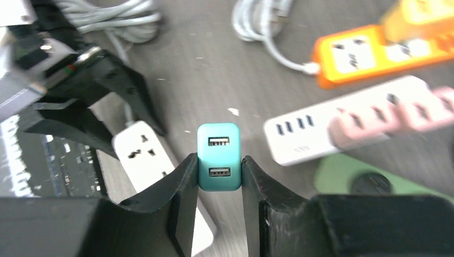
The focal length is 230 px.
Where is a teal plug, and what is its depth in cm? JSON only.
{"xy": [218, 135], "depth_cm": 13.4}
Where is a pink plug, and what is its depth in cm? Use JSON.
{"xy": [360, 124], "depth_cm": 18.6}
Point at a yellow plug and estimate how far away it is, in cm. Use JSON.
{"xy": [416, 18], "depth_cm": 18.6}
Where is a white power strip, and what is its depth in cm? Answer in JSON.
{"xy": [145, 156], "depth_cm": 26.3}
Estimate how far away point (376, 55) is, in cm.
22.9
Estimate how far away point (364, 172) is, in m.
0.219
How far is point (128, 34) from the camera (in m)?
0.286
